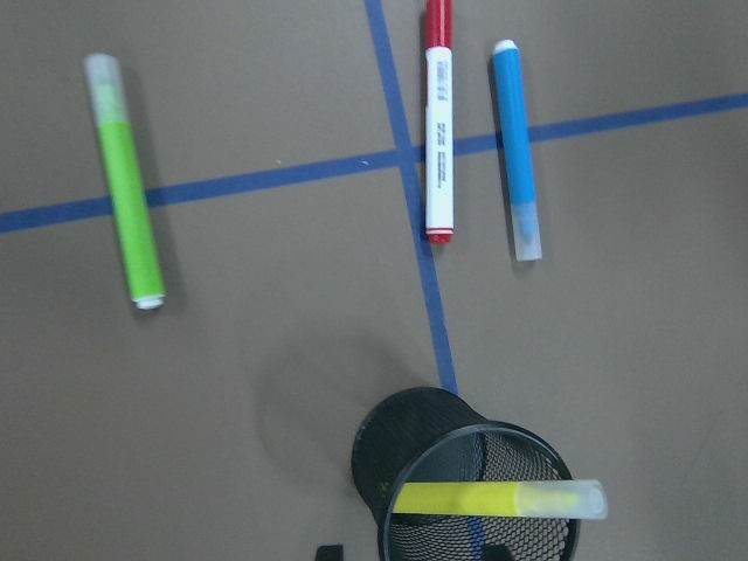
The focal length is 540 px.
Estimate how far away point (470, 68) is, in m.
0.331
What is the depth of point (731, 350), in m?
0.369
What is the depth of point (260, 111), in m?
0.305
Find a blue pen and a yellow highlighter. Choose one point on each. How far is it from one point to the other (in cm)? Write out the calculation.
Blue pen: pixel (507, 70), depth ~ 32.3 cm
Yellow highlighter: pixel (580, 499), depth ~ 22.9 cm
Gap in the image plane ~ 21.8 cm
Depth gap = 32.3 - 22.9 = 9.4 cm
Distance = sqrt(gap in the image plane**2 + depth gap**2) = sqrt(21.8**2 + 9.4**2) = 23.7 cm
